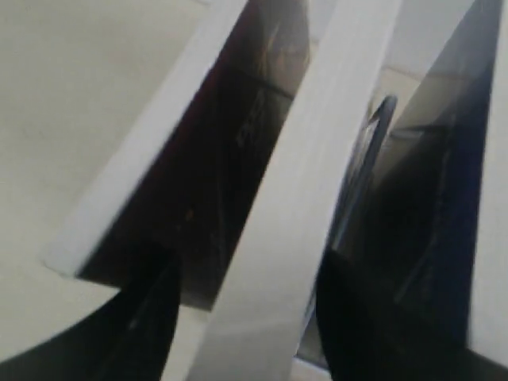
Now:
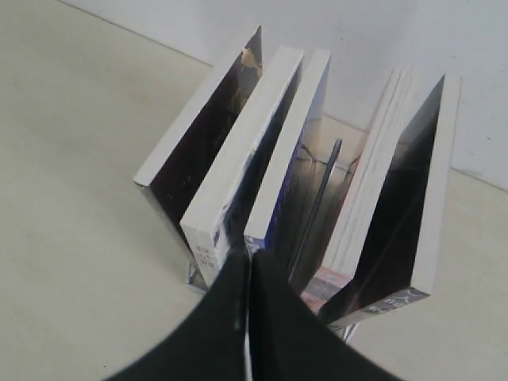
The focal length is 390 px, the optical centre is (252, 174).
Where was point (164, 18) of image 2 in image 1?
out of view
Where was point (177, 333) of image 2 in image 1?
on the gripper
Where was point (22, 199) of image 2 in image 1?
out of view
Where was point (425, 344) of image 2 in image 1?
out of view
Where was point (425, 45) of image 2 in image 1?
out of view
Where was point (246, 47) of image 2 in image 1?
out of view
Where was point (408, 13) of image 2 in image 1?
out of view
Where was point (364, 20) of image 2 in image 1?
out of view
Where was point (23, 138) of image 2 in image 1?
out of view
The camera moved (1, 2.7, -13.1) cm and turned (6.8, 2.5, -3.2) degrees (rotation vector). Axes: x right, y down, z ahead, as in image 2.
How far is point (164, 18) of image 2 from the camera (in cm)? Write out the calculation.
In image 1: out of view, so can't triangulate
Estimated depth: about 51.1 cm
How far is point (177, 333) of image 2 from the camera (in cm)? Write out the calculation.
In image 1: it moves with the camera, so can't triangulate
Estimated depth: about 7.3 cm
